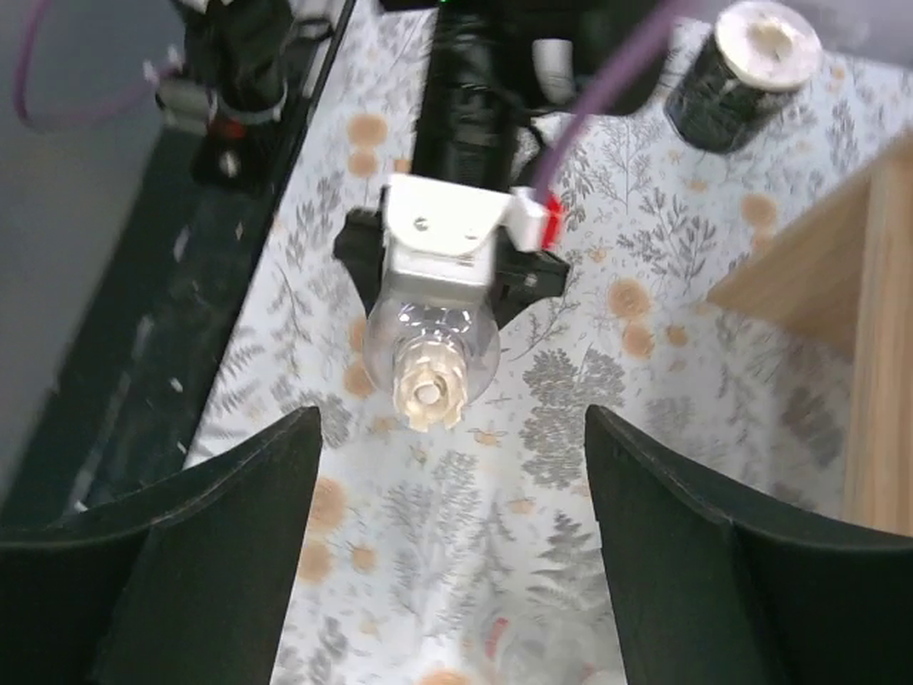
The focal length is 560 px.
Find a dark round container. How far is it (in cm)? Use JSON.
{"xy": [762, 50], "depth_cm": 49.9}
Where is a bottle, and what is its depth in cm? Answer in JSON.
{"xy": [432, 357], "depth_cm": 22.8}
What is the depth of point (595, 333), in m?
0.508
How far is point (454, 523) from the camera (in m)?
0.444
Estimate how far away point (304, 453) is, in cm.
13.3
